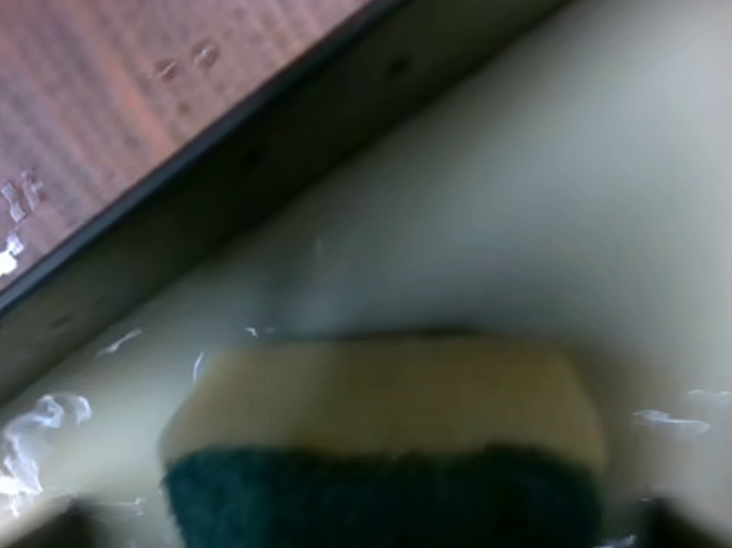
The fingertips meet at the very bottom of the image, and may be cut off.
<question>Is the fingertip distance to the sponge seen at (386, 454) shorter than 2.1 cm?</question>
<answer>no</answer>
